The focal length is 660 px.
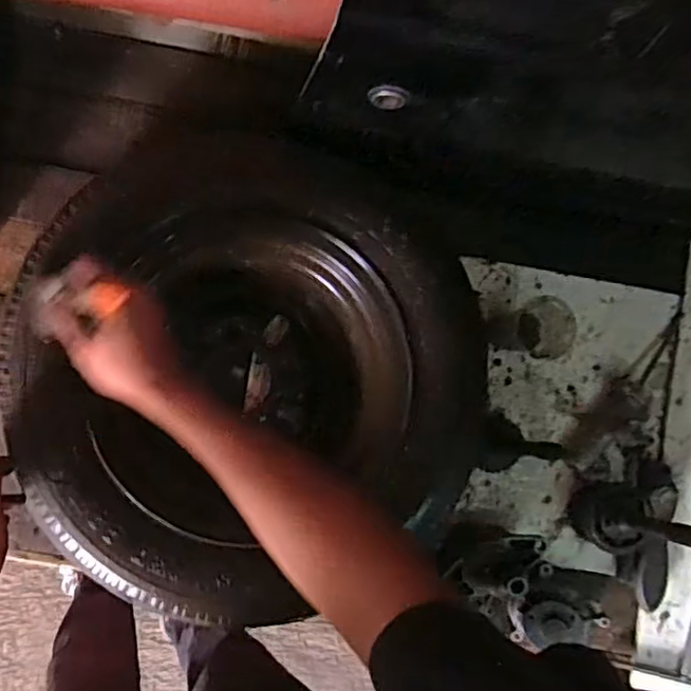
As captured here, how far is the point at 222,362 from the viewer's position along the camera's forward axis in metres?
0.766

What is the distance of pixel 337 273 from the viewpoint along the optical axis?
70.1 centimetres

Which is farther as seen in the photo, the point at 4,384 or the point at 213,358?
the point at 213,358

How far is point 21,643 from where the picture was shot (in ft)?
4.027

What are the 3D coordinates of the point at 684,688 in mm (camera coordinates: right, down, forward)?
(393, 421, 872)

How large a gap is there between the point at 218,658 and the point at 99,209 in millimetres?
599

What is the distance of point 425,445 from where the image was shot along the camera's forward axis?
2.281ft

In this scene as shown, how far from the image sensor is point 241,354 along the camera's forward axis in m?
0.767

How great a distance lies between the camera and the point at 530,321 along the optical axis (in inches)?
32.01

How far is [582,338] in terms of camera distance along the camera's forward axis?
87.6 centimetres

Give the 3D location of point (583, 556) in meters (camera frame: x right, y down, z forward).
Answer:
(0.269, 0.257, 0.844)

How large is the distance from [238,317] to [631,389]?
48.0cm

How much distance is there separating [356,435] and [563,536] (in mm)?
307

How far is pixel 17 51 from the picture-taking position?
0.752 meters

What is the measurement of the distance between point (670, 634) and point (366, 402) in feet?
1.633

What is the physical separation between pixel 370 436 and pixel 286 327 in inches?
6.31

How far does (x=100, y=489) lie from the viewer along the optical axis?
599mm

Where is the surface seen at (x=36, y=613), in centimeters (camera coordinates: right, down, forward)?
(-65.6, 56.7, 124.6)

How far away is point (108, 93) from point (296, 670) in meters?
1.185
